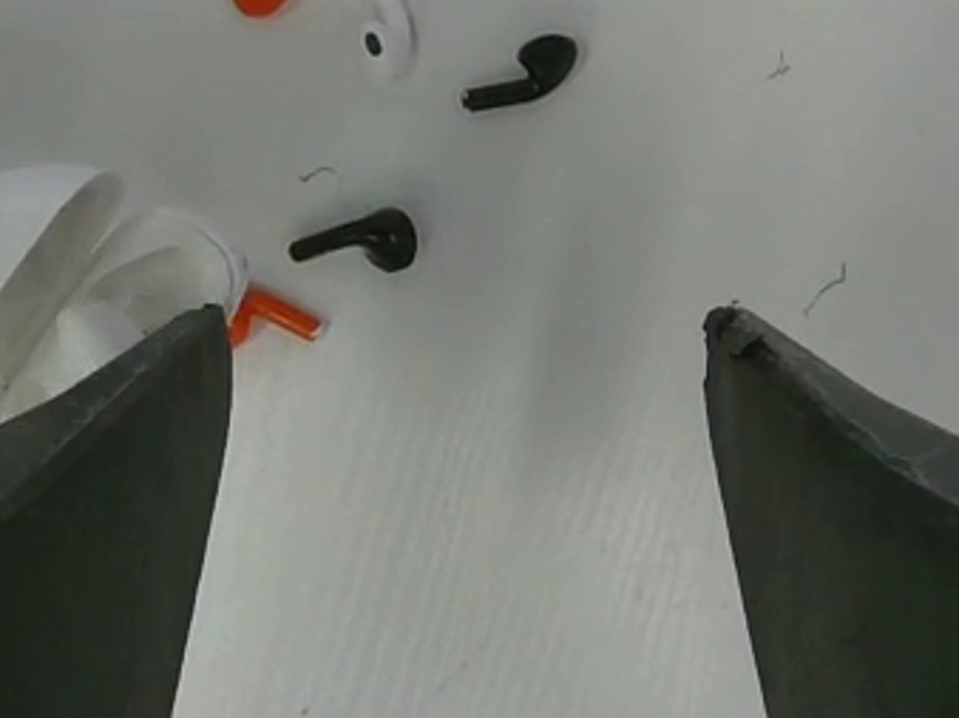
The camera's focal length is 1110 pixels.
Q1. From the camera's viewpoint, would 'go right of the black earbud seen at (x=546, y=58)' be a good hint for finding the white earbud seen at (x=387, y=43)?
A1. no

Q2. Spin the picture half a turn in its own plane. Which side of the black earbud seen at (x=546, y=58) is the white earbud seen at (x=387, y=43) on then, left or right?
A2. right

